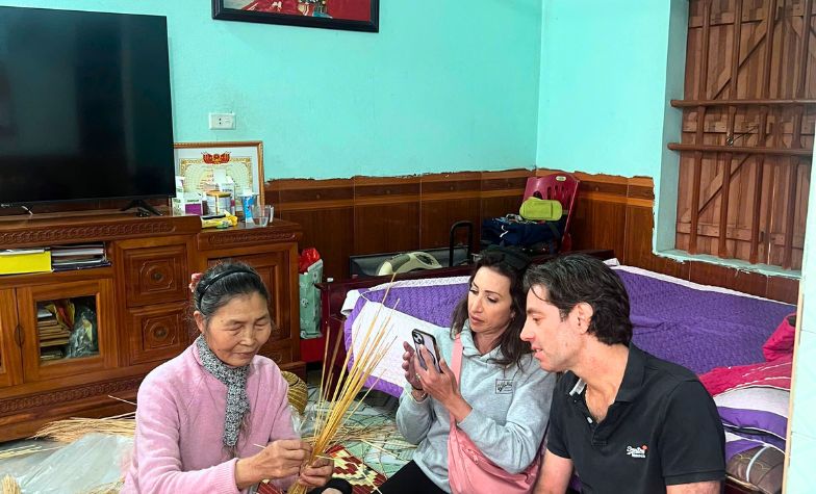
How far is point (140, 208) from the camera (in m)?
3.75
